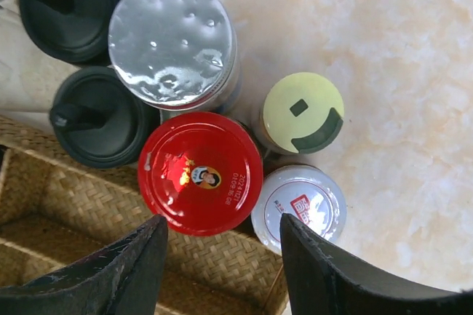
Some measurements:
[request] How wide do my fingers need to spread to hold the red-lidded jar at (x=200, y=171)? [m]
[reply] 0.065m.
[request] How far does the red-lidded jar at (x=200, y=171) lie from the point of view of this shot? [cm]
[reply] 16.1cm.
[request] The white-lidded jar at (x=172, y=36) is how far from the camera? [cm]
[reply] 13.8cm.
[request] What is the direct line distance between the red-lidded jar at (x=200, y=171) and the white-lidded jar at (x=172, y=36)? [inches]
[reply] 2.5in.
